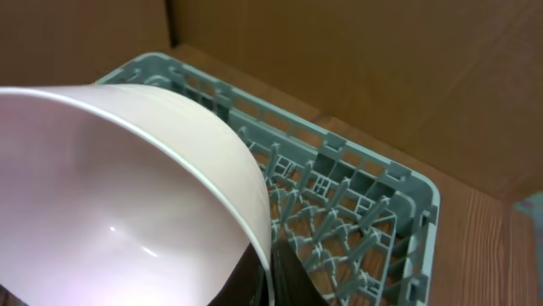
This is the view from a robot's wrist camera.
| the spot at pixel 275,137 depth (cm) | 43.8 |
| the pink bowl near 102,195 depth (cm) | 13.6 |
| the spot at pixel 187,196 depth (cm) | 13.5 |
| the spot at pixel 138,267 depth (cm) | 13.8 |
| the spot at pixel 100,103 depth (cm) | 6.9 |
